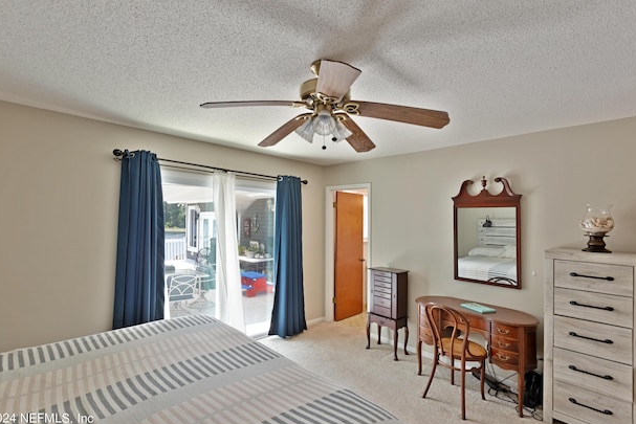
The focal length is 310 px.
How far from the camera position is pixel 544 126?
276cm

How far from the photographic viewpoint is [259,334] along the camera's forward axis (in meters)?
3.96

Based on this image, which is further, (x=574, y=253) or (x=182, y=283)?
(x=182, y=283)

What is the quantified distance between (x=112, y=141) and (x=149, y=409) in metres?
2.36

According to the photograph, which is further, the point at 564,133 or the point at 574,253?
the point at 564,133

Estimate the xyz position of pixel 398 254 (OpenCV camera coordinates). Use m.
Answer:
(1.03, 0.55, 3.93)

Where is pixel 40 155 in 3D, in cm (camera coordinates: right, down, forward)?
(-218, -44, 237)

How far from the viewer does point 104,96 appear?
2172 mm

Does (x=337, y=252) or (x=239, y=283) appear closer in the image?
(x=239, y=283)

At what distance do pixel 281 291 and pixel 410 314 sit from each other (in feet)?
5.42

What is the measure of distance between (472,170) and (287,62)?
8.10 feet

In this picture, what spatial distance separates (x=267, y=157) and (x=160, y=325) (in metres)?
2.43

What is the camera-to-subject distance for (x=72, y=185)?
2.52 m

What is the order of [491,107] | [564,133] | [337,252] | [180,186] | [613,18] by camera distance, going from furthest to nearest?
1. [337,252]
2. [180,186]
3. [564,133]
4. [491,107]
5. [613,18]

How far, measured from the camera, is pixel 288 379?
1.56 metres

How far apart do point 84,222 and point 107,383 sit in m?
1.64

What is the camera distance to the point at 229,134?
10.1 feet

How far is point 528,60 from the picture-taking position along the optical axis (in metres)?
1.68

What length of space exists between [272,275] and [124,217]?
1.99 m

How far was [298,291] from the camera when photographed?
13.7ft

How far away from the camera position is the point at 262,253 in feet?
13.6

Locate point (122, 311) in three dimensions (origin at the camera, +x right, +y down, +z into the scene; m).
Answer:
(-1.74, 0.88, 2.68)

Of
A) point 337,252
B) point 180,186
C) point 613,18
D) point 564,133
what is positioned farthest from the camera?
point 337,252
